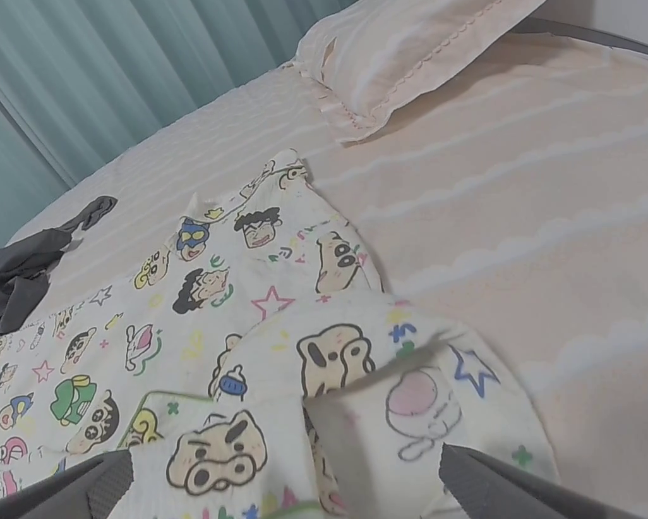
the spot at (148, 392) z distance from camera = 0.191 m.
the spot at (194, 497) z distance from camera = 0.110 m.
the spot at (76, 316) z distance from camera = 0.314 m.
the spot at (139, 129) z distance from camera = 1.364 m.
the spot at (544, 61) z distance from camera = 0.363 m.
